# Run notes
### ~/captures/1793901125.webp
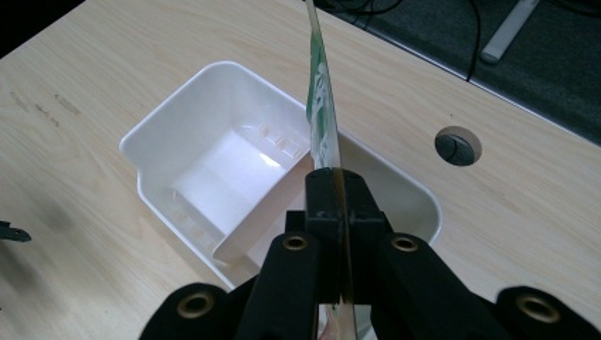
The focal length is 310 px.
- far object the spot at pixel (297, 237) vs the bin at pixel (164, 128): the bin at pixel (164, 128)
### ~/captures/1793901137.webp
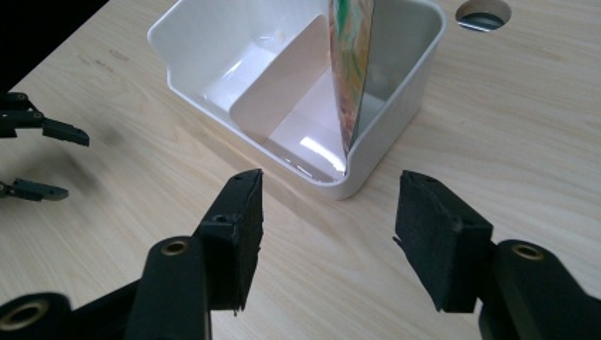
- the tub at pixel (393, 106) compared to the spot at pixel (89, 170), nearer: the tub at pixel (393, 106)
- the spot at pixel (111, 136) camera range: 14.7 inches
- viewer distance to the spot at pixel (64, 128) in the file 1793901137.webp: 12.2 inches
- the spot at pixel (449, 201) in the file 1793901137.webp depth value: 3.1 inches
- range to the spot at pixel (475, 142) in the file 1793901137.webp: 10.0 inches
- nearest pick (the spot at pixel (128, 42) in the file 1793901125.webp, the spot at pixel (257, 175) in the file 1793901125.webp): the spot at pixel (257, 175) in the file 1793901125.webp
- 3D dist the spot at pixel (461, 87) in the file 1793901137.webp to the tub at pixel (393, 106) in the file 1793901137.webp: 4.9 inches
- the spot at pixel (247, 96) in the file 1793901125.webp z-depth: 12.4 inches
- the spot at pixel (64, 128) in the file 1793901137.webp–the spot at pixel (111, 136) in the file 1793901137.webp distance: 2.5 inches
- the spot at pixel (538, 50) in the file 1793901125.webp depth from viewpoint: 47.2 inches
